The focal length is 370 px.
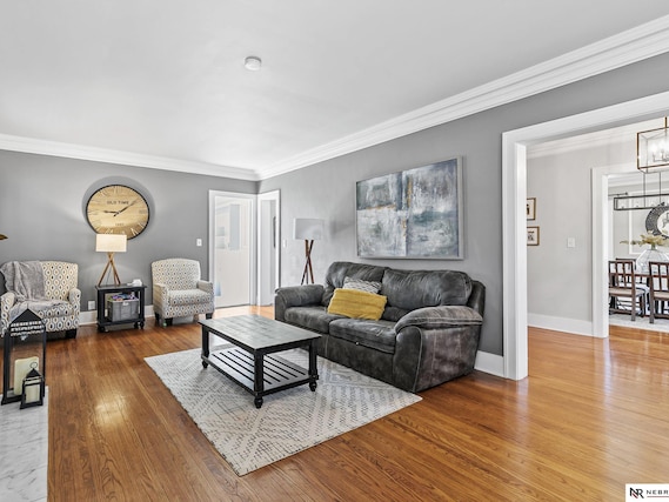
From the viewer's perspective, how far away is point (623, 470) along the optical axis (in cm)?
193

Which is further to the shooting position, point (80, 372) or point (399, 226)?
point (399, 226)

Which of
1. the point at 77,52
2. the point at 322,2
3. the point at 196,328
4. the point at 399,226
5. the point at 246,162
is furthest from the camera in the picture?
the point at 246,162

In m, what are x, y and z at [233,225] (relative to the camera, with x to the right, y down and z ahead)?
(-1.98, -0.51, 7.14)

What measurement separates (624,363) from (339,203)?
11.5ft

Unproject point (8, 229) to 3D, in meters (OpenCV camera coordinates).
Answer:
(-4.18, -0.27, 4.55)

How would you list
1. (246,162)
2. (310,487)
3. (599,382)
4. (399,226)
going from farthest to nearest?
(246,162)
(399,226)
(599,382)
(310,487)

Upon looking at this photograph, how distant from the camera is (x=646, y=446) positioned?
7.11 feet

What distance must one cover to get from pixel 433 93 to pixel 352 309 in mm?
2191

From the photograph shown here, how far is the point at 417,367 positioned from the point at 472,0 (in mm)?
2405

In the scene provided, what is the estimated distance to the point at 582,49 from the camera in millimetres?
2685

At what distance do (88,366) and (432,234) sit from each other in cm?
357

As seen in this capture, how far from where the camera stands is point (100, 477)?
1768 mm

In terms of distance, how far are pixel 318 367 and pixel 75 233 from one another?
160 inches

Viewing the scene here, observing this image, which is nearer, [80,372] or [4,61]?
[4,61]

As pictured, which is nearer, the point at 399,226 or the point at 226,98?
the point at 226,98

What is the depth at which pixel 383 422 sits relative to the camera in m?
2.40

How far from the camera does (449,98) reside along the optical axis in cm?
352

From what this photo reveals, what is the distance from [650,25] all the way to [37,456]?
4398 millimetres

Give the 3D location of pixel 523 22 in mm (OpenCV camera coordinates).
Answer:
(1184, -1430, 2367)

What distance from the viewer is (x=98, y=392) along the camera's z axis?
2786 millimetres

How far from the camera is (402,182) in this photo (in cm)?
413

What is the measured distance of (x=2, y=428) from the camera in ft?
7.20
